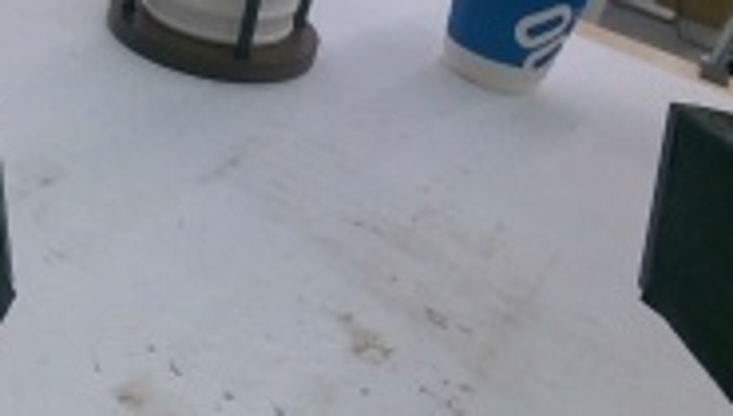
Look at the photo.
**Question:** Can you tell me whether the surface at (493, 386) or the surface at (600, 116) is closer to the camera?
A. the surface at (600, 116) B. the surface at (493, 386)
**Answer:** B

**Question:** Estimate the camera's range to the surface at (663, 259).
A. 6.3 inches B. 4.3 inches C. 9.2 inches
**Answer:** B

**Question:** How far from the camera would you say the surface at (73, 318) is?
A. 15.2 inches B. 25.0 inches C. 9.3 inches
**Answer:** C

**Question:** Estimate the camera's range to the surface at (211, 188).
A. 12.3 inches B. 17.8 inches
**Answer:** A

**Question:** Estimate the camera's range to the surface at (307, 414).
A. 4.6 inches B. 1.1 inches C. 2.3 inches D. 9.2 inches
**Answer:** D

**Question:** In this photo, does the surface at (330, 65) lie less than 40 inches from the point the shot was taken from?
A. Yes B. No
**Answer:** A

